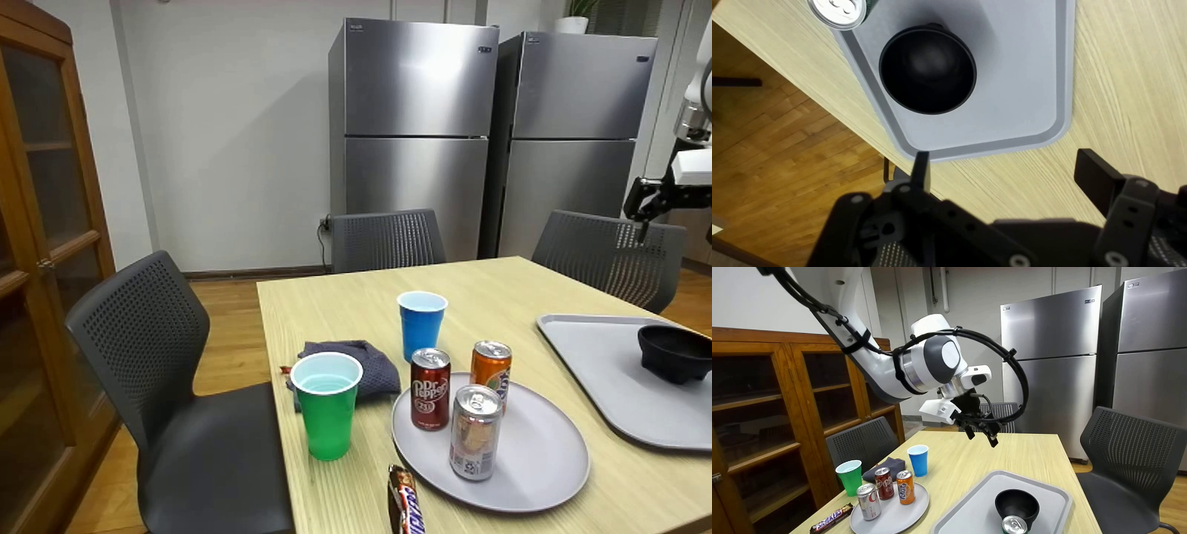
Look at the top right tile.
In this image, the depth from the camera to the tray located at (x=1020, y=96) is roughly 42.8 cm.
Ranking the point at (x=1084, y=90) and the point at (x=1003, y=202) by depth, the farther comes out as the point at (x=1003, y=202).
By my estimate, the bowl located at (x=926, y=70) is 38.5 cm from the camera.
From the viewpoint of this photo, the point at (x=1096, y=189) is 13.9 cm away.
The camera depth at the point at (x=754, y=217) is 210.9 cm.
